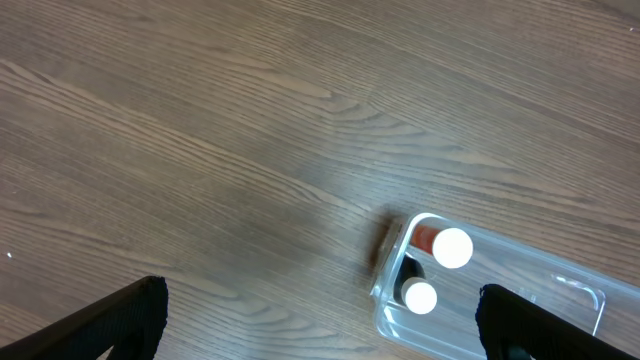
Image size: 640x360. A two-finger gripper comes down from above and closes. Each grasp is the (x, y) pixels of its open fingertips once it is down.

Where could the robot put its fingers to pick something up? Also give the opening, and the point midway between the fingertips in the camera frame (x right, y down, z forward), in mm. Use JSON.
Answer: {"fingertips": [[427, 275], [430, 210]], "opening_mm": 61, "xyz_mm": [102, 58, 309]}

